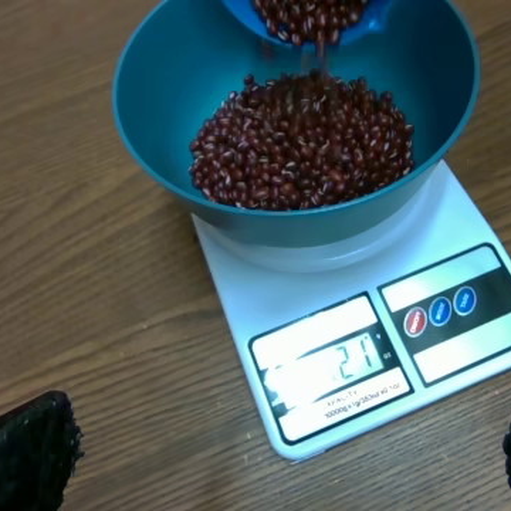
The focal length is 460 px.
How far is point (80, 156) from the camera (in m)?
0.330
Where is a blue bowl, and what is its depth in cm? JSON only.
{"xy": [192, 54], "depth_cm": 25.8}
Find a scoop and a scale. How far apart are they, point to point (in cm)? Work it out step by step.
Scoop: pixel (372, 23), depth ≈ 25.0 cm
Scale: pixel (381, 318), depth ≈ 23.7 cm
Offset in the image plane ≈ 15.9 cm
Depth offset = 25.0 - 23.7 = 1.3 cm
Straight-line distance = sqrt(offset in the image plane^2 + depth offset^2) = sqrt(15.9^2 + 1.3^2) = 16.0 cm
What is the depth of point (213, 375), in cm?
24.9
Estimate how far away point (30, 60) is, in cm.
38.4
